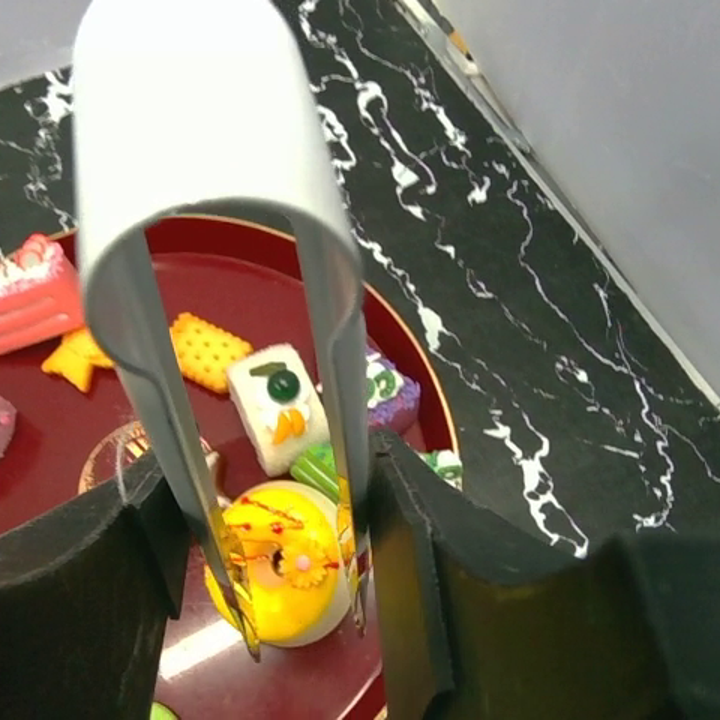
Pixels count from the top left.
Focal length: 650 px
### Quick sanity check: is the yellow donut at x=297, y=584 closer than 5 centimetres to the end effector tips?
No

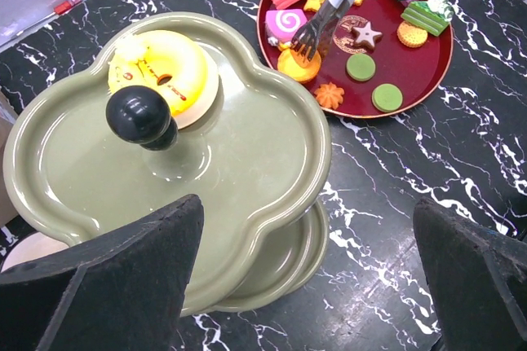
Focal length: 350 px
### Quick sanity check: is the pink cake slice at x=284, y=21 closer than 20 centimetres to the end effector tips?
No

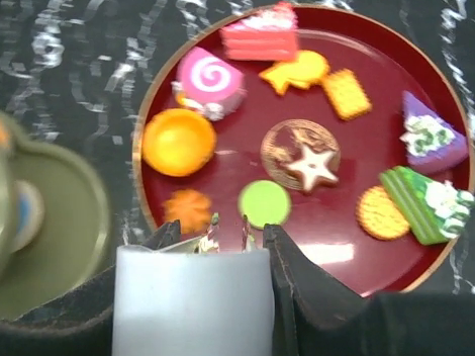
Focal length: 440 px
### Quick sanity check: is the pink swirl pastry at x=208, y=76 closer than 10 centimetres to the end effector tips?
No

